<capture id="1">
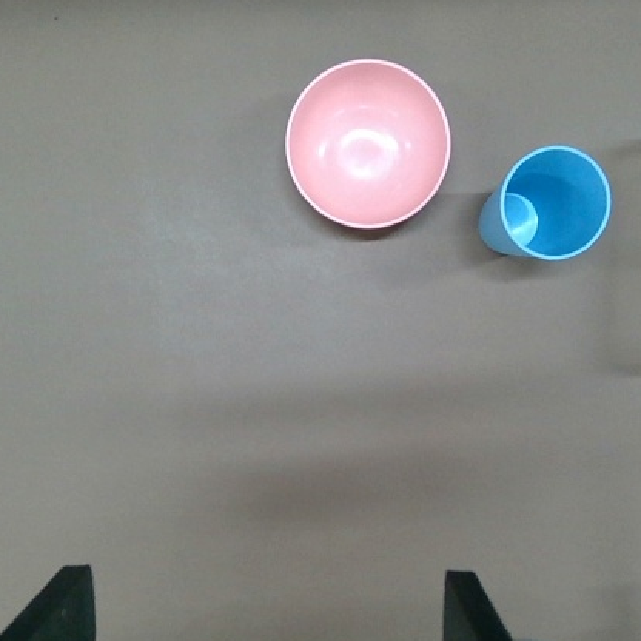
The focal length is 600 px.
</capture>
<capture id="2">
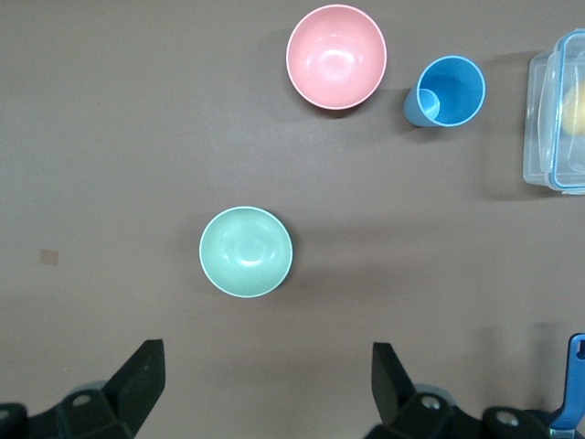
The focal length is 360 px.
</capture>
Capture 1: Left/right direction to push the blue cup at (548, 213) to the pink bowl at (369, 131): left.
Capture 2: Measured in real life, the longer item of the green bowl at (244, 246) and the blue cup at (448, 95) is the green bowl.
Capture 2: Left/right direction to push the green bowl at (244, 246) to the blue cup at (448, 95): right.
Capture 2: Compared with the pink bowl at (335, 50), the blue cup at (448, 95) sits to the right in the photo.
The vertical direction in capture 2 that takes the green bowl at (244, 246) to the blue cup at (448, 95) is up.
